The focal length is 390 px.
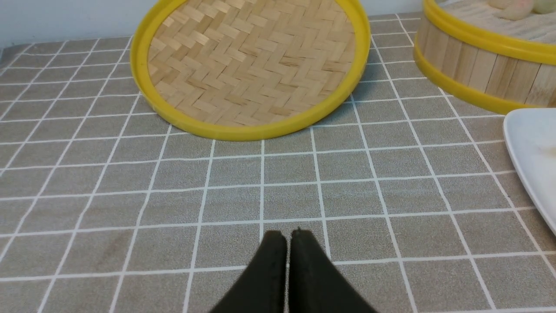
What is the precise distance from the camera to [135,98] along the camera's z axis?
1.449 feet

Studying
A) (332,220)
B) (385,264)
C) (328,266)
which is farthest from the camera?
(332,220)

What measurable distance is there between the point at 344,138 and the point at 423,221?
0.112 m

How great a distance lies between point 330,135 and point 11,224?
27.7cm

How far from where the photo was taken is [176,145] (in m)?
0.375

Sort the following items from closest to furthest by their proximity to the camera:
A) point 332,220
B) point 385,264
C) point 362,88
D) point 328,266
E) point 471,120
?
point 328,266, point 385,264, point 332,220, point 471,120, point 362,88

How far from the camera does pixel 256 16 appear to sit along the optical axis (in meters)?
0.478

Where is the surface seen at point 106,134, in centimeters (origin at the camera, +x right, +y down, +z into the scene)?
(-17.3, -2.7, 39.4)

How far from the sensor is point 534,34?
1.430ft

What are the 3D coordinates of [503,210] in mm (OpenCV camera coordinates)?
(167, 37, 294)

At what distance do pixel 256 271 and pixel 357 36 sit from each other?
0.378 meters

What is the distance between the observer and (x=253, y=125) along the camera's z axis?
14.96 inches

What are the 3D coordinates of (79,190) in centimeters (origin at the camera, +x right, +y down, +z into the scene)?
(-17.0, 2.5, 33.5)

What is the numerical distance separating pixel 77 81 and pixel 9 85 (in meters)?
0.083

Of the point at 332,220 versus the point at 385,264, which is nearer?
the point at 385,264

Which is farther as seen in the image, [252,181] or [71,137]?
[71,137]

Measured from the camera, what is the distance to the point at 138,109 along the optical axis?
16.78 inches

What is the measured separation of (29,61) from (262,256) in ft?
1.838

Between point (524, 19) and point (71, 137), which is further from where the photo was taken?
point (524, 19)

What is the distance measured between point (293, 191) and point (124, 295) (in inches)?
5.66

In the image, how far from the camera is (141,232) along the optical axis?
298 mm

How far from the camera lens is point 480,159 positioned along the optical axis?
33.7 centimetres

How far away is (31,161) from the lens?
368 millimetres
